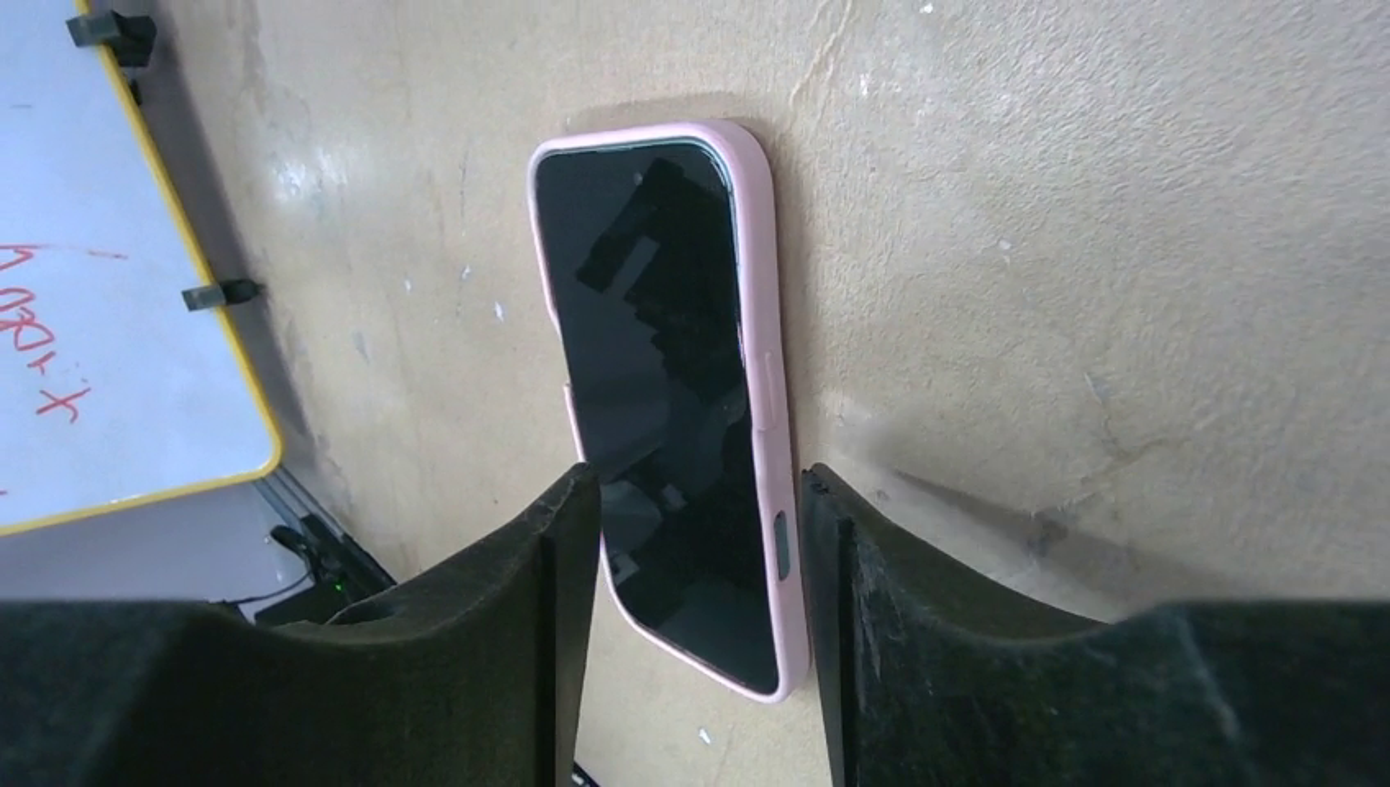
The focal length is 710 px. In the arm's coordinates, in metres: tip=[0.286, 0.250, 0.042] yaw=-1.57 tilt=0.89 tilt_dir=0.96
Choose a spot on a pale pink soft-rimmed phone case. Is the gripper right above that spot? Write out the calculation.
Pale pink soft-rimmed phone case: pixel (722, 135)
Going straight down, the gripper lands at: (758, 448)
Error right in the picture: about -0.012 m
Error up in the picture: about 0.066 m
Picture right, in the arm's axes = (cos(yaw), sin(yaw)) = (cos(-1.57), sin(-1.57)) = (0.001, -1.000)
Picture up, in the arm's axes = (-sin(yaw), cos(yaw)) = (1.000, 0.001)
Move = error right * picture right + error up * picture up = -0.012 * (0.001, -1.000) + 0.066 * (1.000, 0.001) = (0.066, 0.012) m
Target = tip + move = (0.286, 0.250) + (0.066, 0.012) = (0.352, 0.262) m
Length of the move = sqrt(0.066^2 + 0.012^2) = 0.067 m
Lined up (within 0.02 m)? 0.067 >= 0.02, so no
